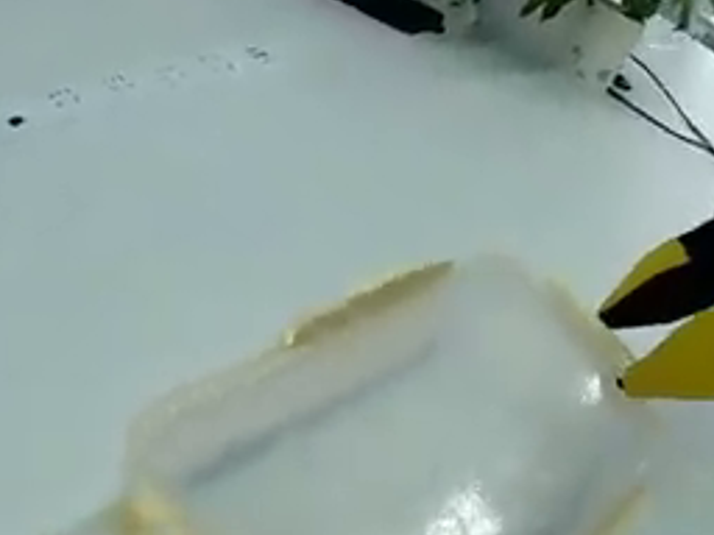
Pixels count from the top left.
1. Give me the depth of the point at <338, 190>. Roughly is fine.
~0.35 meters
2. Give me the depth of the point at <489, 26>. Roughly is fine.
~0.67 meters
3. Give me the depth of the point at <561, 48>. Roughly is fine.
~0.63 meters
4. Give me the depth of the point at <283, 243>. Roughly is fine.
~0.31 meters
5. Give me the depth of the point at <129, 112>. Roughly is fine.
~0.36 meters
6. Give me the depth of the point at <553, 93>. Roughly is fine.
~0.60 meters
